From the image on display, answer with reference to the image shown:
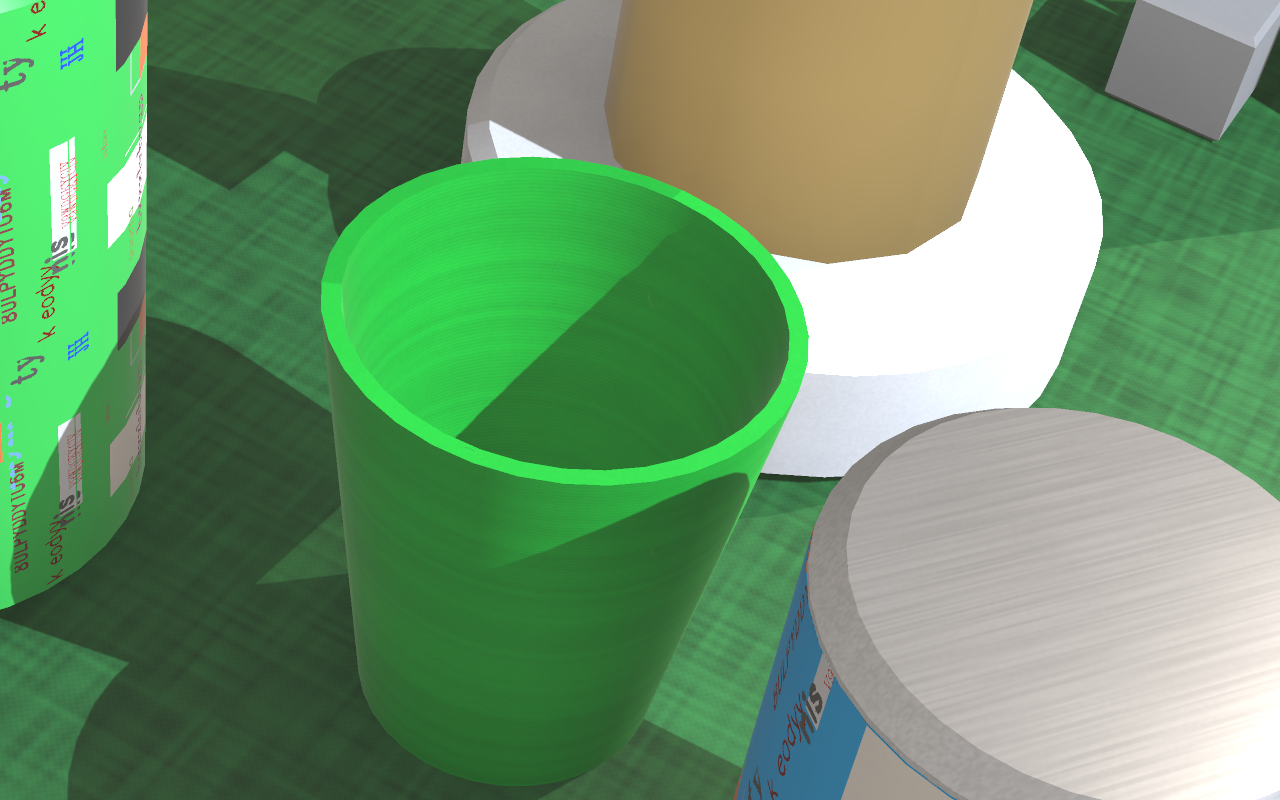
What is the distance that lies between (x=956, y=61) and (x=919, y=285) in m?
0.047

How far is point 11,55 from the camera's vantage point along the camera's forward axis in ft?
1.037

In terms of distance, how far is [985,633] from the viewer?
0.276m

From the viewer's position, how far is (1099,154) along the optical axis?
546 millimetres

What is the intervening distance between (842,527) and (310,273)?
21.2 cm

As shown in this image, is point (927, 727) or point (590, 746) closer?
point (927, 727)

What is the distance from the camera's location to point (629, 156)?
1.486 feet

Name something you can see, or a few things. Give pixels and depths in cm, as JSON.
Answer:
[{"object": "cup", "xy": [558, 369], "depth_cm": 39.4}]

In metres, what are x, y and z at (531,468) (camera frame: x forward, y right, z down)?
(0.321, -0.015, 0.010)

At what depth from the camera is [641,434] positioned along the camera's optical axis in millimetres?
395

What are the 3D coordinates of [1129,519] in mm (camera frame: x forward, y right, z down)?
(295, 63, 15)

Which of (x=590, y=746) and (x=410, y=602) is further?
(x=590, y=746)

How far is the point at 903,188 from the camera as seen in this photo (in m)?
0.437

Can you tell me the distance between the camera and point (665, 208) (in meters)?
0.372

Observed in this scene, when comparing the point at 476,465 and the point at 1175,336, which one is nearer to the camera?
the point at 476,465

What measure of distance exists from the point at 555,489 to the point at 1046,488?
0.069 meters

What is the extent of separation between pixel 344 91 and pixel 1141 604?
0.934 ft

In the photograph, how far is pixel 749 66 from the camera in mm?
418
